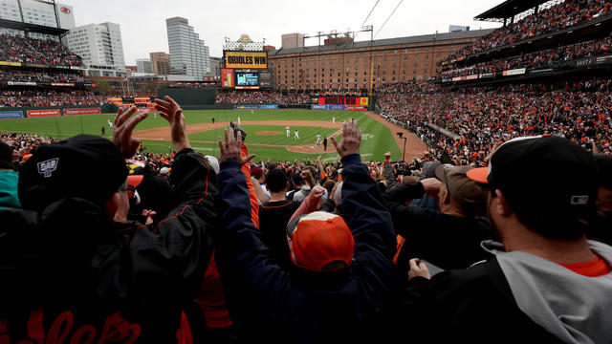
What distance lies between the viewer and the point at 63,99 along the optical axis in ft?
191

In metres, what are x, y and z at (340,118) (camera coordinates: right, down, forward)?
(6.26, -9.52, 48.72)

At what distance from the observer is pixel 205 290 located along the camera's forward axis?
237 cm

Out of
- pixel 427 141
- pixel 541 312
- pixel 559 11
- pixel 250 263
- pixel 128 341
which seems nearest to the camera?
pixel 541 312

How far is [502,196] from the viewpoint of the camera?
1438 mm

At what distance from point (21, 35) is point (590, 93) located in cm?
11000

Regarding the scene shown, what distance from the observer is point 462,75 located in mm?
43406

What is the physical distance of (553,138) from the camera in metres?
1.33

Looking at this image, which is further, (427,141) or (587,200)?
(427,141)

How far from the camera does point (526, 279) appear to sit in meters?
1.14

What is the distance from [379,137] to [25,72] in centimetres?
7870

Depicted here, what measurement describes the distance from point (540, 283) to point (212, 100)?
247 feet

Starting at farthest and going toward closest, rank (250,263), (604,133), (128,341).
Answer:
(604,133), (250,263), (128,341)

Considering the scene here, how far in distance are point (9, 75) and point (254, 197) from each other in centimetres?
8279

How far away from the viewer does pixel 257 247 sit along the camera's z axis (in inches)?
73.1

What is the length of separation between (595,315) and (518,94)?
3934 centimetres

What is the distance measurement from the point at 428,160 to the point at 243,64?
7295cm

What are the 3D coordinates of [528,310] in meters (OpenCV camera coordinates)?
(0.90, 0.56, 1.10)

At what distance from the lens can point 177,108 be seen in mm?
2320

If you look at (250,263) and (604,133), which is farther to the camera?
(604,133)

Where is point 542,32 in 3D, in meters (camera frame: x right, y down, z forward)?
(27.24, -16.12, 31.27)

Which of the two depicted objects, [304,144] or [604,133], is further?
[304,144]

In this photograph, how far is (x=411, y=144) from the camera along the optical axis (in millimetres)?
27188
